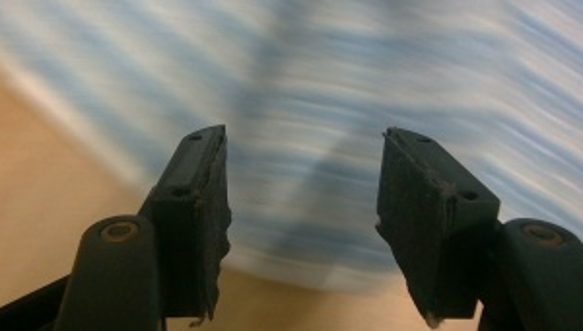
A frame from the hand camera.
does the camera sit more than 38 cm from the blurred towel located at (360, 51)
No
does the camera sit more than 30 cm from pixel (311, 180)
No
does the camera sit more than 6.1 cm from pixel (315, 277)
Yes
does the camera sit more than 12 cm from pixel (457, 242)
No
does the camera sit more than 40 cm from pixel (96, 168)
No
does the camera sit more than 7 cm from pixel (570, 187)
Yes
